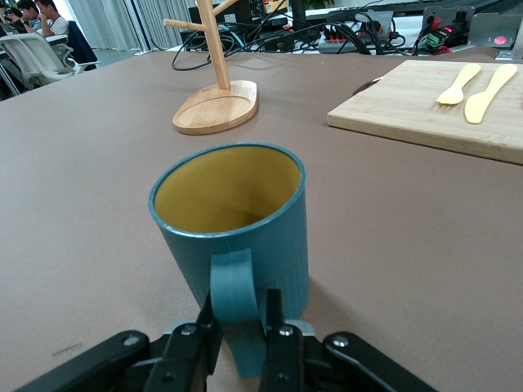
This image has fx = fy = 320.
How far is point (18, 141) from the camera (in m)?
0.594
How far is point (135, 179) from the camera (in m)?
0.394
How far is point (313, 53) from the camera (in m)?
0.800
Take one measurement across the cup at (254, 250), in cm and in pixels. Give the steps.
Real size ~ 7.0 cm
Endpoints: (188, 285), (304, 224)
Apparent size = sqrt((304 - 188)**2 + (285 - 224)**2) = 131 px
